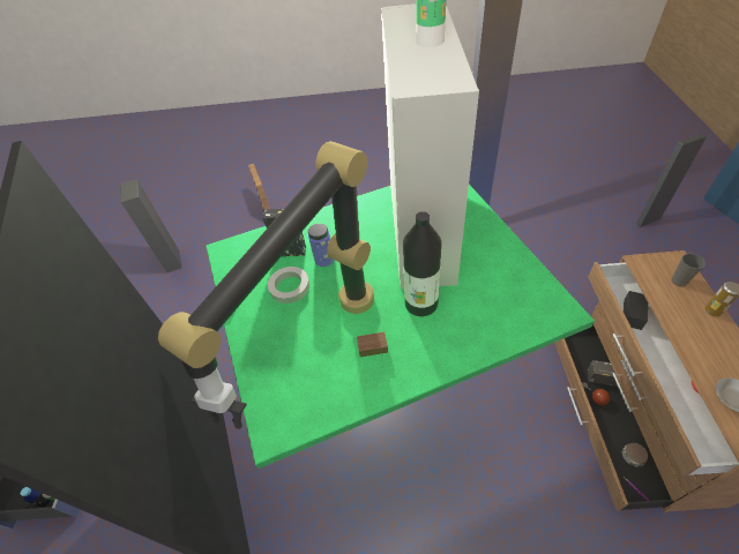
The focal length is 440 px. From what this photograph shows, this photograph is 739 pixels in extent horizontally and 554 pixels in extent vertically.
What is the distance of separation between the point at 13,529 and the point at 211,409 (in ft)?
5.294

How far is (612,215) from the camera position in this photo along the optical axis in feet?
8.557

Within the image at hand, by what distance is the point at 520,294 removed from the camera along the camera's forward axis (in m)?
1.181

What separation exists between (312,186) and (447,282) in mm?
517

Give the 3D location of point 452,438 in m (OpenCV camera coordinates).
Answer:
(0.343, 0.670, 1.848)

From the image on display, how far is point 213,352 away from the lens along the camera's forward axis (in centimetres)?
78.4

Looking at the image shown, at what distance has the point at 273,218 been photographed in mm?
1224

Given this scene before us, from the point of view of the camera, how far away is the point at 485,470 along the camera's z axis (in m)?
1.756

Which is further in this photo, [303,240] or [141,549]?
[141,549]

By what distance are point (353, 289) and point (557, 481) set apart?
121.9 centimetres

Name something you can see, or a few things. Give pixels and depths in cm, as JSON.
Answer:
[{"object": "bottle", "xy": [422, 267], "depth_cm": 101.2}, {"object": "jar", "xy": [320, 244], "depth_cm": 122.3}, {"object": "block", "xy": [372, 344], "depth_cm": 108.7}]

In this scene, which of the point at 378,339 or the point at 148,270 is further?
the point at 148,270

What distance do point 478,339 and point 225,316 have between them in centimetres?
61.9

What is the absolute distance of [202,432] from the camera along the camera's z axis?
159.1cm

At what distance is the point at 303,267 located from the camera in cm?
130.8

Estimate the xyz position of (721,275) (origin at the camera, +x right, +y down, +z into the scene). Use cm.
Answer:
(179.6, -0.9, 227.0)

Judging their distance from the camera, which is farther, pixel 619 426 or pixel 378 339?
pixel 619 426

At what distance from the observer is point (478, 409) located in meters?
1.919
